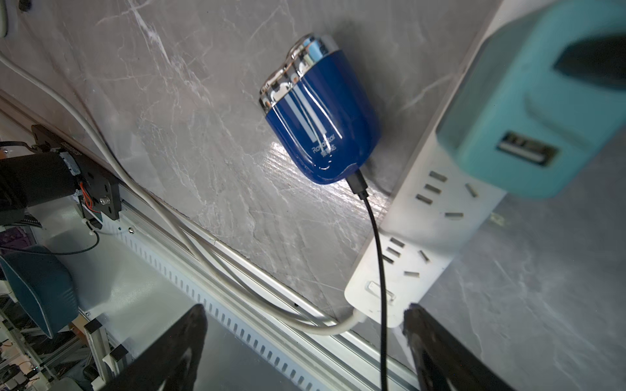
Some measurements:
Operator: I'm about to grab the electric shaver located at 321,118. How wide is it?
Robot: 5.2 centimetres
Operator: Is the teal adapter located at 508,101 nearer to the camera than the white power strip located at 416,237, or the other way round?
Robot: The teal adapter
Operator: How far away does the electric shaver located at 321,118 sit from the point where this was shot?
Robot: 11.4 centimetres
